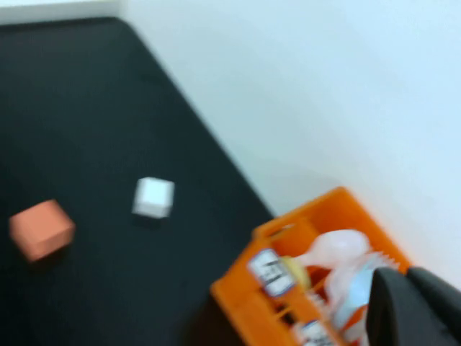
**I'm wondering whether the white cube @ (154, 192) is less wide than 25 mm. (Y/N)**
N

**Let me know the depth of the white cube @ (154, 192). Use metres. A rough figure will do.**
0.50

